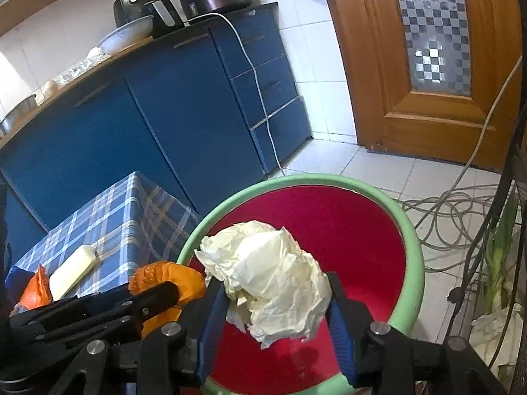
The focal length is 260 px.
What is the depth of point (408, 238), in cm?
18.1
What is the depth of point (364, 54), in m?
0.863
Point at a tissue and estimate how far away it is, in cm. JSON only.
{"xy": [277, 288], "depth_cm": 10.1}
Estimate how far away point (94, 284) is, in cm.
24.8
